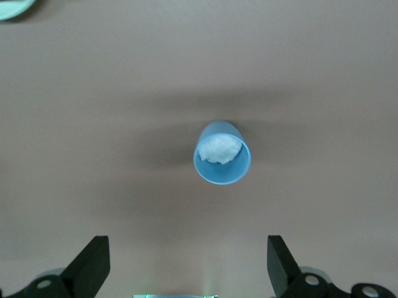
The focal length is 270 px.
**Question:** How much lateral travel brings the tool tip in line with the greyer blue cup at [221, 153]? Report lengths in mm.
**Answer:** 36 mm to the right, approximately.

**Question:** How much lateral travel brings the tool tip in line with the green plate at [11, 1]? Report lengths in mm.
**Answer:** 272 mm to the left, approximately.

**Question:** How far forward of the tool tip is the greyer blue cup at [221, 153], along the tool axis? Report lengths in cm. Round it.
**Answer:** I'd say 29 cm.

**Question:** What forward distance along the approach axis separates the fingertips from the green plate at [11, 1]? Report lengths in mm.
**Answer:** 243 mm ahead.

